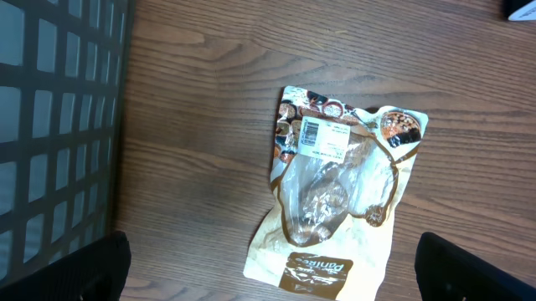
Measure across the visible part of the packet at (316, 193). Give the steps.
Actual size ~ 14.2 cm
Edges: (272, 184), (394, 210)
Size in the image = sqrt((394 - 272)**2 + (210 - 184)**2) = 125 px
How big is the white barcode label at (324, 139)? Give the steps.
Actual size ~ 5.0 cm
Edges: (300, 134), (346, 144)
Size in the image = sqrt((346 - 300)**2 + (144 - 134)**2) = 47 px
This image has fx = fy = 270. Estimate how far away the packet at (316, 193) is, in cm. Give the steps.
Distance from the camera = focal length * actual size / size in the image = 270 * 14.2 / 125 = 30.7 cm
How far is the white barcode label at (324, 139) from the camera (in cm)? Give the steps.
Distance from the camera = focal length * actual size / size in the image = 270 * 5.0 / 47 = 28.7 cm
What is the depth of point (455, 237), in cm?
32.7
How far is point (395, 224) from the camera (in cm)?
32.1
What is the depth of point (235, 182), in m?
0.306
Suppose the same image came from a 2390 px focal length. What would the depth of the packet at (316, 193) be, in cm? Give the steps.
Distance from the camera = focal length * actual size / size in the image = 2390 * 14.2 / 125 = 271.5 cm
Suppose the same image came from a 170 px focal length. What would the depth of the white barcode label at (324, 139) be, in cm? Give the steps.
Distance from the camera = focal length * actual size / size in the image = 170 * 5.0 / 47 = 18.1 cm
